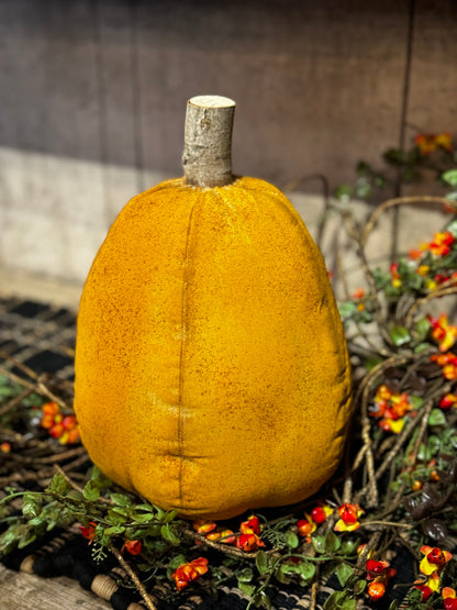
So how long's the pumpkin at column 210, row 343 in centimeters? Round it.
around 27 centimetres
I'm curious how wide the pumpkin at column 210, row 343 is. In centimeters, please. Round it.
around 17 centimetres
What's your best estimate of how long the pumpkin stem at column 208, row 141 is in centimeters? Round it.
around 6 centimetres
